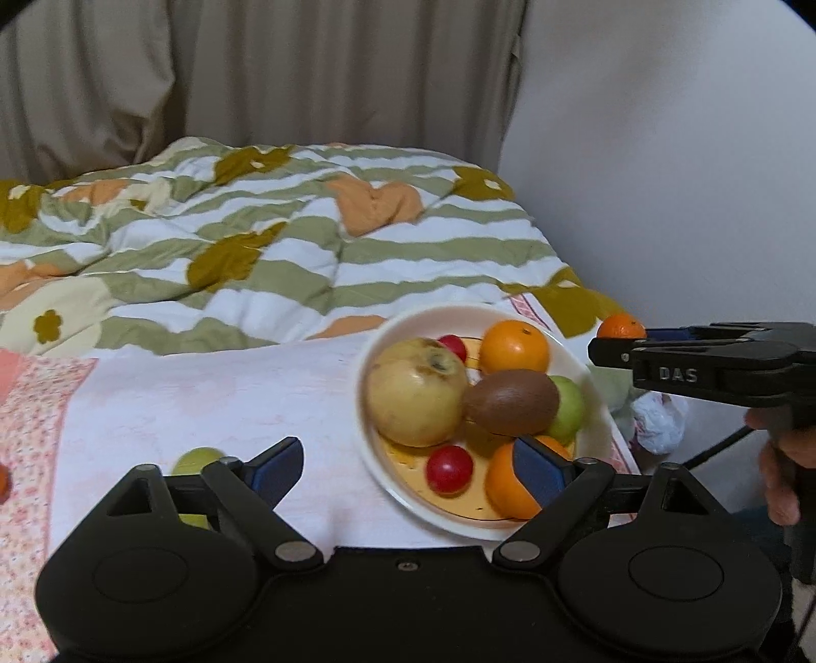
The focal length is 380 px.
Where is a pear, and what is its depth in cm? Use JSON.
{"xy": [416, 393], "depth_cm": 22.7}
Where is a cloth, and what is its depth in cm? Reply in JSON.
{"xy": [203, 398], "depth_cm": 26.6}
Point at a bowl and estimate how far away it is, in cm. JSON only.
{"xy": [403, 325], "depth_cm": 30.3}
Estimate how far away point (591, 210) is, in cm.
85.5
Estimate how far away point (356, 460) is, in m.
0.26
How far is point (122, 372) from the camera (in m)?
0.28
